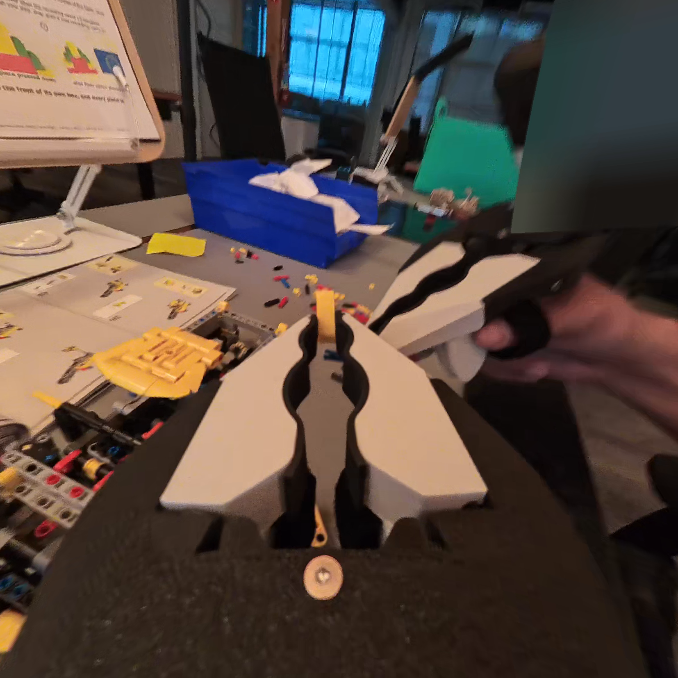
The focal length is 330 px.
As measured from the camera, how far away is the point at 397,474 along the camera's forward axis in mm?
68

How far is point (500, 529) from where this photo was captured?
6.0 cm

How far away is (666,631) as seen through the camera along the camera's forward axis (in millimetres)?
218

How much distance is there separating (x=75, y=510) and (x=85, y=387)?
112 mm

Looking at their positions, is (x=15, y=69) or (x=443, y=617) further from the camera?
(x=15, y=69)

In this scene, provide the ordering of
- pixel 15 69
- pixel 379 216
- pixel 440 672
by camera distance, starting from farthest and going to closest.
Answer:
1. pixel 379 216
2. pixel 15 69
3. pixel 440 672

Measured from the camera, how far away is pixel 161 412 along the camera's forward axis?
0.718 ft

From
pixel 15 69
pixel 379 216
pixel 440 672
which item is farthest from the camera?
pixel 379 216

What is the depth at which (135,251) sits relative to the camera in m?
0.48

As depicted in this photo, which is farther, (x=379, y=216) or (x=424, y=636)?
(x=379, y=216)

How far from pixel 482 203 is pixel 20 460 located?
4.688 feet

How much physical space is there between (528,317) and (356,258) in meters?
0.46

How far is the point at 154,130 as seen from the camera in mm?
452

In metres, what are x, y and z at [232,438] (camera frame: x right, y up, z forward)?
(-0.025, -0.023, 0.076)

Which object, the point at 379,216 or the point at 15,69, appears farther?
the point at 379,216

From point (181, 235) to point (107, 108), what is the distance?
0.19m

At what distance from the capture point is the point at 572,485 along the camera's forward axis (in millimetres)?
239

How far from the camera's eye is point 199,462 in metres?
0.07

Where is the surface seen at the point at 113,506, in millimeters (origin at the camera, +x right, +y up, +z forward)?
(-43, -32, 61)

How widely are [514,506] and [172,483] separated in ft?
0.22

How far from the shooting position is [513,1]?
5160mm

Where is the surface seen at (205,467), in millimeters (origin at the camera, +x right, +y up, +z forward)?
(-29, -27, 69)

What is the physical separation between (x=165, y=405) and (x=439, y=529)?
19.6 cm
